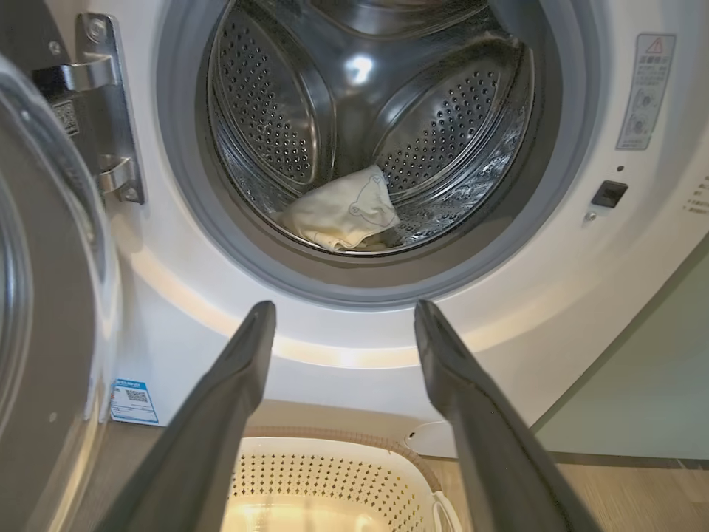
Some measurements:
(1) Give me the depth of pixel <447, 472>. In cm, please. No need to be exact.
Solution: 58 centimeters.
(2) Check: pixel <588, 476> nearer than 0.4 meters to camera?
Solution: No.
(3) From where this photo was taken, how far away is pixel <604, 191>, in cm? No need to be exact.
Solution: 30 centimeters.
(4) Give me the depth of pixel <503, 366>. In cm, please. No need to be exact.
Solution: 42 centimeters.
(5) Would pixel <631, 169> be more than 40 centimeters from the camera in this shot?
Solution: No.
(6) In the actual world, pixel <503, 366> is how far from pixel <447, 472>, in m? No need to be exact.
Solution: 0.26 meters.
